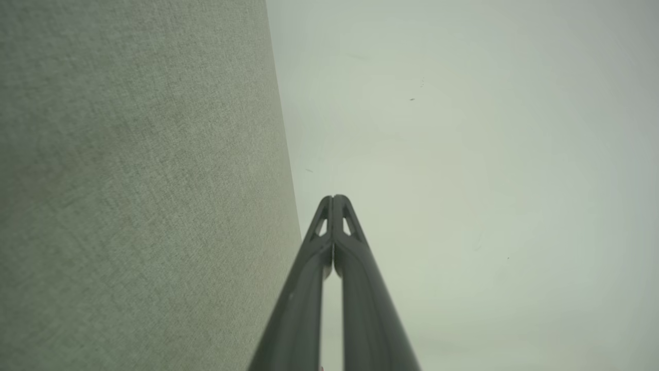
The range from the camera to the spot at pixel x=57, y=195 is 104 millimeters.
